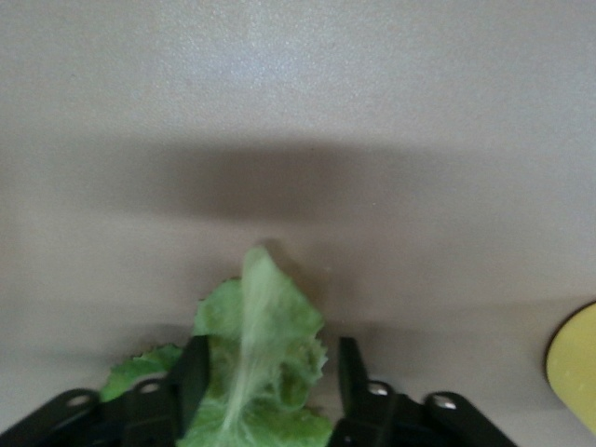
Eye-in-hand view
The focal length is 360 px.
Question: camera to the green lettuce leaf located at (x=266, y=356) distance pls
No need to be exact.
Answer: 14 cm

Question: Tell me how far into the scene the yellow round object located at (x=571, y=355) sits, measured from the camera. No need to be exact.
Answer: 16 cm

